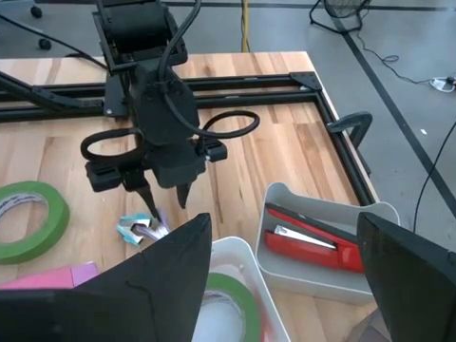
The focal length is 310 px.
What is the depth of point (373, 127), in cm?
189.8
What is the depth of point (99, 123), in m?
0.573
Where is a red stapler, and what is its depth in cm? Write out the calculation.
Location: (311, 241)
Endpoints: (306, 261), (319, 222)
Span in pixels = √((319 - 306)² + (261 - 222)²) = 41 px
True span ≈ 6.1 cm
Distance = focal length × true span / span in pixels = 310 × 6.1 / 41 = 46.1 cm
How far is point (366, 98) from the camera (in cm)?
205.6
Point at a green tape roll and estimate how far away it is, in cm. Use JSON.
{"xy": [17, 252], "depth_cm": 40.3}
